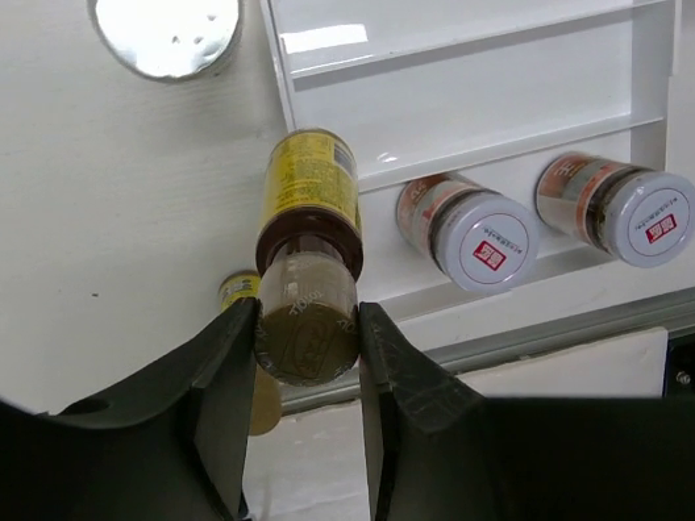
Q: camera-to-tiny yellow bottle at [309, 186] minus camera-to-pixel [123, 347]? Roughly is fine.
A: Approx. -204 mm
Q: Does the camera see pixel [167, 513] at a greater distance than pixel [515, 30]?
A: No
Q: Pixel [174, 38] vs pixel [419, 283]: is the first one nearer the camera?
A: Yes
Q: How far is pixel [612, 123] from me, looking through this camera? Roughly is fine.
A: Approx. 405 mm
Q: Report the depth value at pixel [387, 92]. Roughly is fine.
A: Approx. 360 mm
